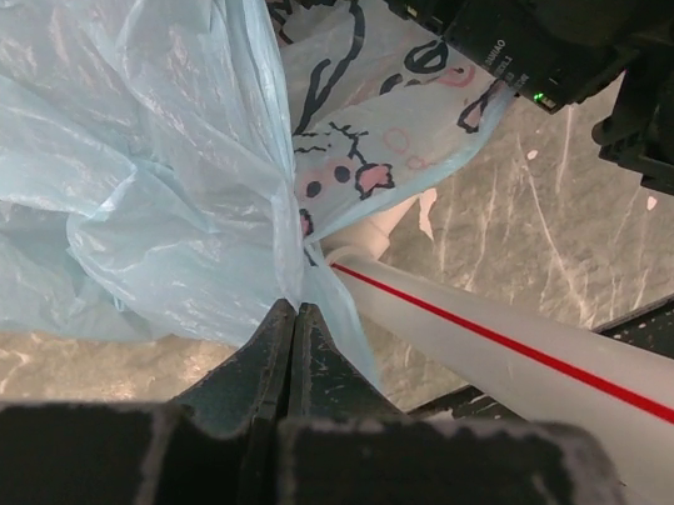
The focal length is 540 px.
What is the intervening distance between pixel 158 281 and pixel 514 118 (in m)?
0.247

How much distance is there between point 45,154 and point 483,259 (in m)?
0.260

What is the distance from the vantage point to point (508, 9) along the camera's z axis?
16.4cm

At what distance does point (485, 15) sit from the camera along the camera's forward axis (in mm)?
170

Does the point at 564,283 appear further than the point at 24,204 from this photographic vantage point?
Yes

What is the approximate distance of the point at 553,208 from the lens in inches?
14.45

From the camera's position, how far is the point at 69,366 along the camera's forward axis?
11.41 inches

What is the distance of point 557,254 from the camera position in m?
0.372

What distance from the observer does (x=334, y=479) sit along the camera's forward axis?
0.103 feet

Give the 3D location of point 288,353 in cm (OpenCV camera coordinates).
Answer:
(-0.9, 1.9, 10.4)

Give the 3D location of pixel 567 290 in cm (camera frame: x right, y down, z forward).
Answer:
(16.0, 2.6, 37.8)

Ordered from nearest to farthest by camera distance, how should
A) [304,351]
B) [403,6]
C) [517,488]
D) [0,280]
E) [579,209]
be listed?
[517,488]
[304,351]
[403,6]
[0,280]
[579,209]

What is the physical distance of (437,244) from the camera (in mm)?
345

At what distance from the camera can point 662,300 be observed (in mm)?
406

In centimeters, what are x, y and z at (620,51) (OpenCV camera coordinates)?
(8.1, -5.7, 15.5)

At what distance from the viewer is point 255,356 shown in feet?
0.331

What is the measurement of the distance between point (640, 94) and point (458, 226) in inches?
6.83

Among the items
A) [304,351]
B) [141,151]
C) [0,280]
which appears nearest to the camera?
[304,351]

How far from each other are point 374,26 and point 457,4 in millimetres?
90

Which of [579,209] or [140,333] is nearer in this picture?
[140,333]

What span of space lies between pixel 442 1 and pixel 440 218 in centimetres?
18.2

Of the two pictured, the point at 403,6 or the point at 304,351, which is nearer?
the point at 304,351

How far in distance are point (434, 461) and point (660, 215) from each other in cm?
43.0
